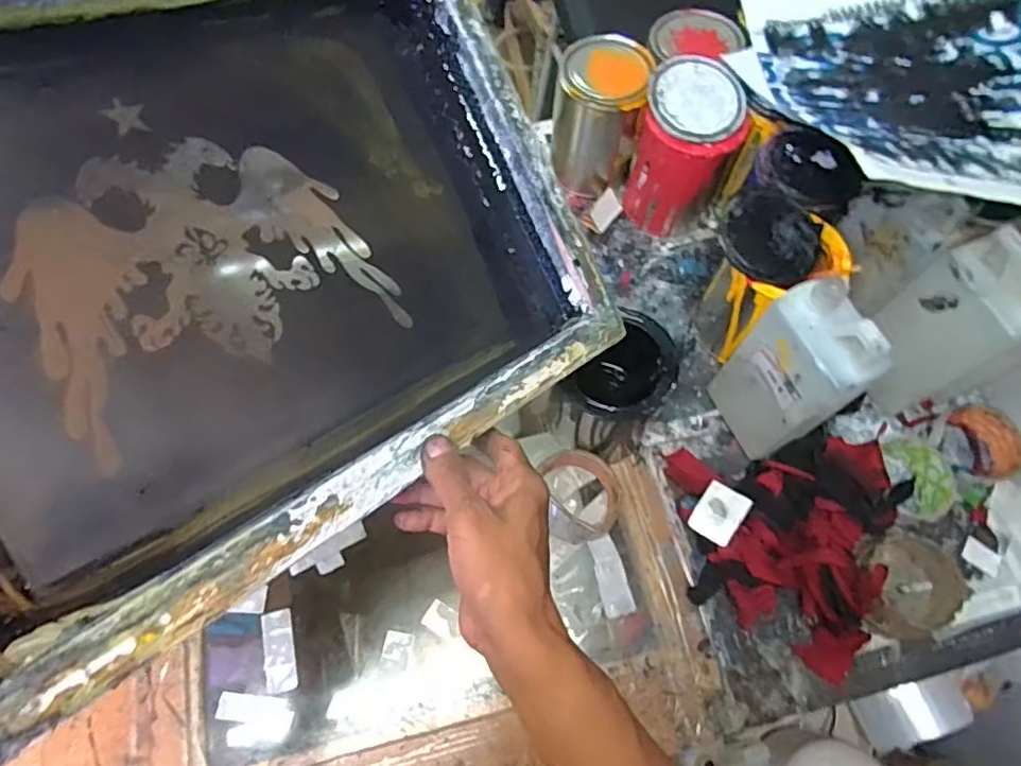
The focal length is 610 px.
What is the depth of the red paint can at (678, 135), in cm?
70.8
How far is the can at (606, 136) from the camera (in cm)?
74.4
